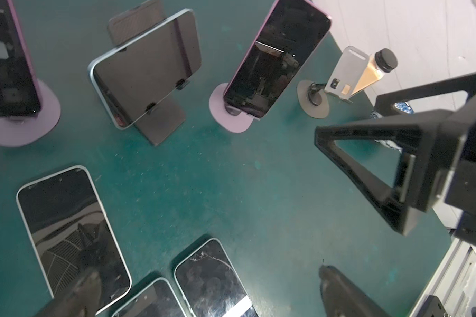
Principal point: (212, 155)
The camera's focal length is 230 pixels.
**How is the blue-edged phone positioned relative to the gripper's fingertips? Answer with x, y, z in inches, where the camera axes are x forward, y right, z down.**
(6.1, -2.7, -5.2)

